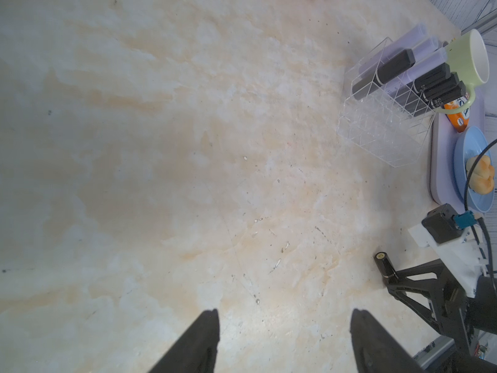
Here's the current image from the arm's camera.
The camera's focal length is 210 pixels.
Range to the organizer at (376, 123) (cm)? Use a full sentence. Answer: The camera sees the organizer at (376, 123) at a depth of 34.8 cm.
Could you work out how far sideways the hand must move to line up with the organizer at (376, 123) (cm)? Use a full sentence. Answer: Relative to the jaws, the side-to-side position of the organizer at (376, 123) is 16.3 cm to the right.
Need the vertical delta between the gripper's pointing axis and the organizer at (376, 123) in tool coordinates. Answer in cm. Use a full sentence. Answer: In the wrist view, the vertical jog that puts the tool tip in line with the organizer at (376, 123) is 3.4 cm up.
